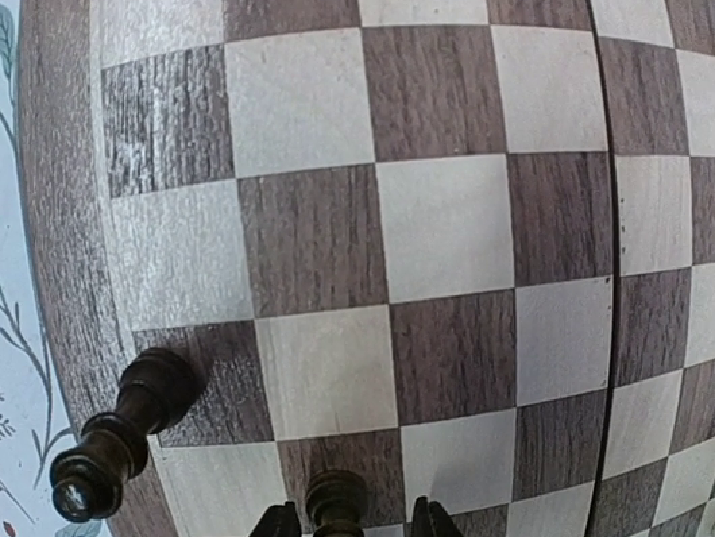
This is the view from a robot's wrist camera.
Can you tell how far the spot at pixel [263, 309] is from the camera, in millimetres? 99 millimetres
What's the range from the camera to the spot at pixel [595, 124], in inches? 3.9 inches
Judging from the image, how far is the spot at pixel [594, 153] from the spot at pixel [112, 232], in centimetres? 11.4 centimetres
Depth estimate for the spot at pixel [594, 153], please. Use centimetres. 9.9 centimetres
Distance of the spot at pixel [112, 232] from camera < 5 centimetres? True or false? false
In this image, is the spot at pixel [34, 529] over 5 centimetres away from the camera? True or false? true
